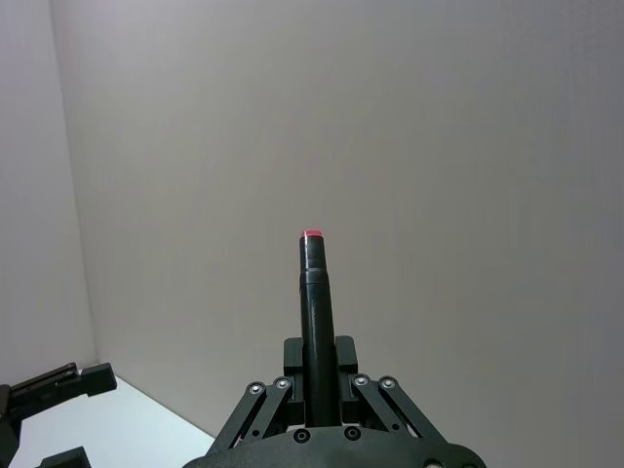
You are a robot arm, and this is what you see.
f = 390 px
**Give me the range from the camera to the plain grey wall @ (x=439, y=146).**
240 millimeters

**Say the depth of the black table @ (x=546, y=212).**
I don't see the black table anywhere in the frame.

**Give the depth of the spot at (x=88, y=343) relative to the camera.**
728 millimeters

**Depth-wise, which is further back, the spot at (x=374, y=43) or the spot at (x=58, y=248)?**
the spot at (x=58, y=248)

